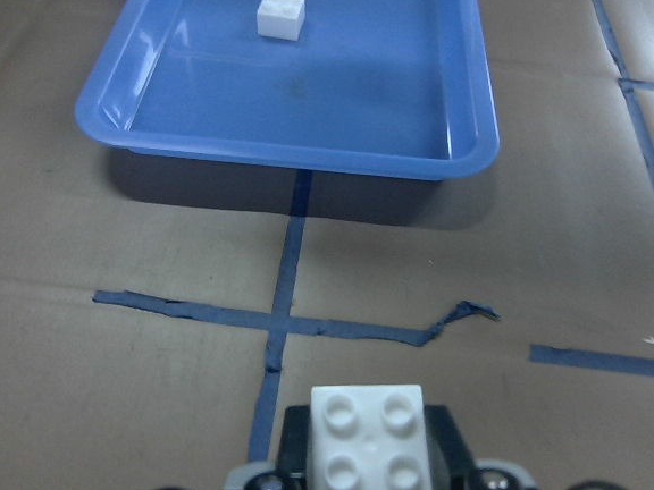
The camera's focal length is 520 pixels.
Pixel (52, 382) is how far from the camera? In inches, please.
10.2 inches
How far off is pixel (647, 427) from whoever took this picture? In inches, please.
10.1 inches
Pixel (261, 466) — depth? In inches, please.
4.8 inches
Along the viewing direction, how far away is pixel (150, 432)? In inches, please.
9.8 inches
